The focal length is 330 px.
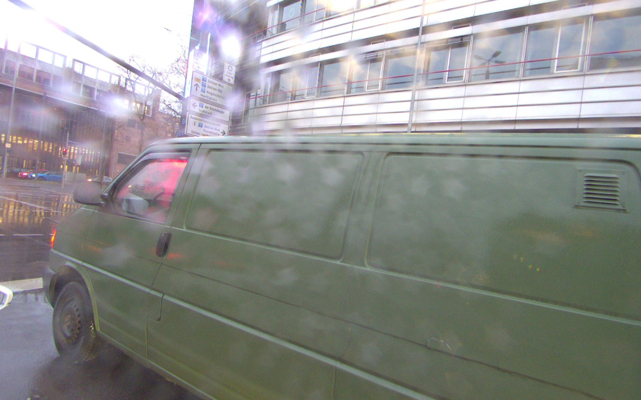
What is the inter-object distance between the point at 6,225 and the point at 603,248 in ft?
147

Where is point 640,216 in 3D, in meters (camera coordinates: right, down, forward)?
(0.99, 0.02, 1.02)

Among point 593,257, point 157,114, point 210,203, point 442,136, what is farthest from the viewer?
point 157,114

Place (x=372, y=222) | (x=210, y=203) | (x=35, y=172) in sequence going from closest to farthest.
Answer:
(x=372, y=222)
(x=210, y=203)
(x=35, y=172)

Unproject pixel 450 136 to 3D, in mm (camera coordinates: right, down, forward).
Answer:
(573, -310, 1474)

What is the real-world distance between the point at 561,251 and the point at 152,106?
1659cm

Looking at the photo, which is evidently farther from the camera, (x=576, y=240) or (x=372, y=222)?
(x=372, y=222)

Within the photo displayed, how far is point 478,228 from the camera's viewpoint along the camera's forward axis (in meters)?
1.32

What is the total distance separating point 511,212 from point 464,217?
151 mm

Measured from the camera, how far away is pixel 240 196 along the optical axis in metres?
1.87

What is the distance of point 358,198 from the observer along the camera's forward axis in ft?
4.63

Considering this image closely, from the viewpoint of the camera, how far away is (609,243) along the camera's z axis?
1106 millimetres

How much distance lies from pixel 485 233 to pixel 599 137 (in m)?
0.52

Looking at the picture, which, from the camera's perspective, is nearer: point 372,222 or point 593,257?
point 593,257

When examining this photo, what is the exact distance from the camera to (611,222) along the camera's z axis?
105cm

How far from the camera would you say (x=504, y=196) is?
4.28 feet

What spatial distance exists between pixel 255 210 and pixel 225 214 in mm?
345

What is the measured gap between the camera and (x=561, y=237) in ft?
3.56

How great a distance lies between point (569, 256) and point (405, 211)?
589mm

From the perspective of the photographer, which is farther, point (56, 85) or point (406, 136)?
point (56, 85)

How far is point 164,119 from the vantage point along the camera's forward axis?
590 inches

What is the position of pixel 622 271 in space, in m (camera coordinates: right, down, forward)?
(0.98, 0.19, 1.07)

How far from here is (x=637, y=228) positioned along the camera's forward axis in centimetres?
100
